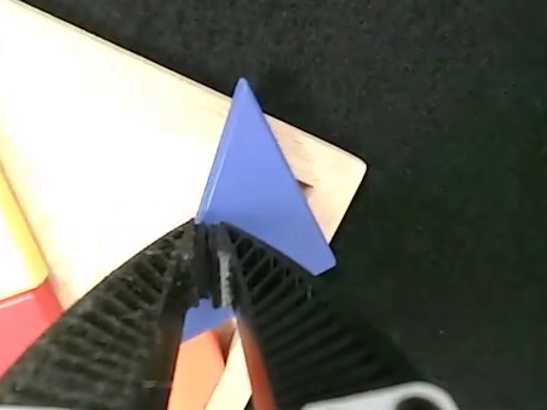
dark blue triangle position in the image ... (262, 191)
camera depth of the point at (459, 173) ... 14.4 centimetres.
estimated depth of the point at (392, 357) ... 9.2 centimetres.
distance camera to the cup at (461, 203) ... Not visible.
